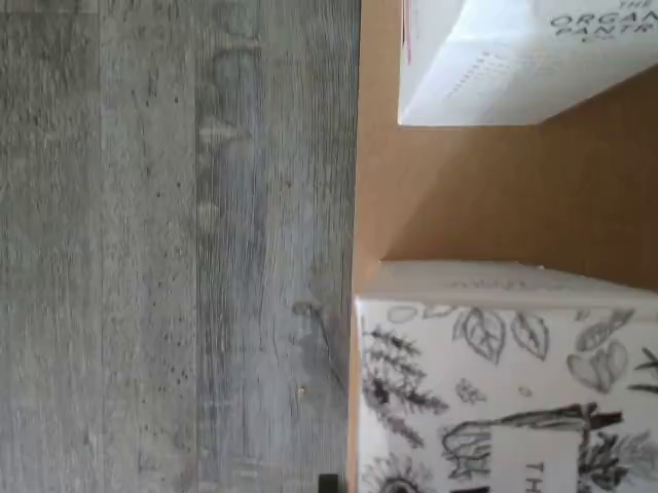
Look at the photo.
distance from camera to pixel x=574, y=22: 129mm
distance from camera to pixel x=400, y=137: 294mm
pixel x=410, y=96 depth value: 242mm
